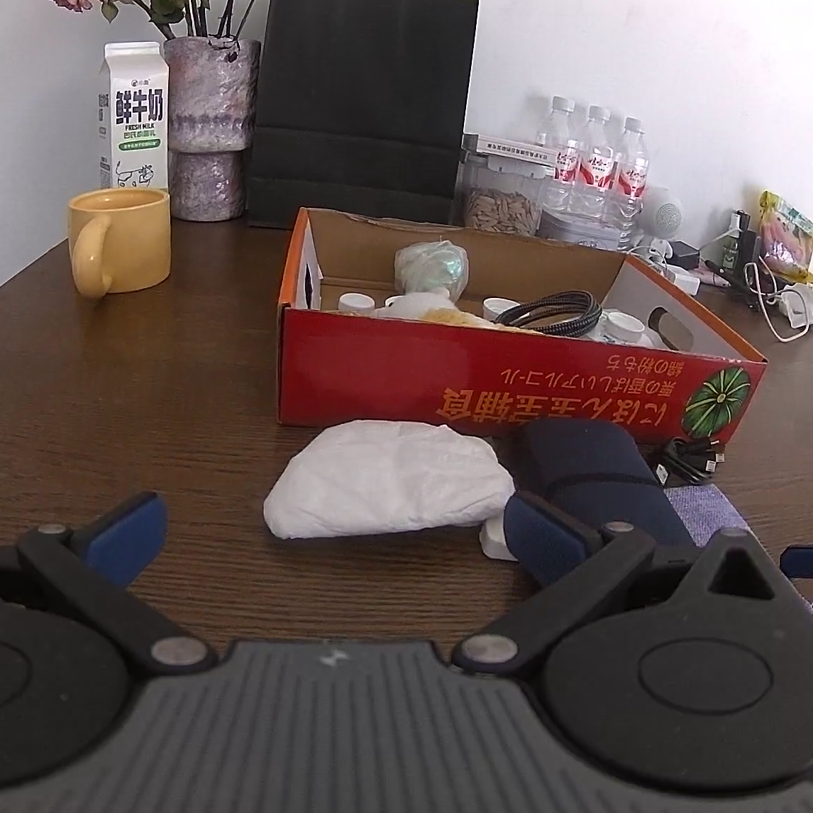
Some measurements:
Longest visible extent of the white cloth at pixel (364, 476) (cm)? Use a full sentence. At full length, the white cloth at pixel (364, 476) measures close to 10.8 centimetres.
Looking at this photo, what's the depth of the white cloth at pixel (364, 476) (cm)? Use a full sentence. The camera sees the white cloth at pixel (364, 476) at a depth of 23.7 centimetres.
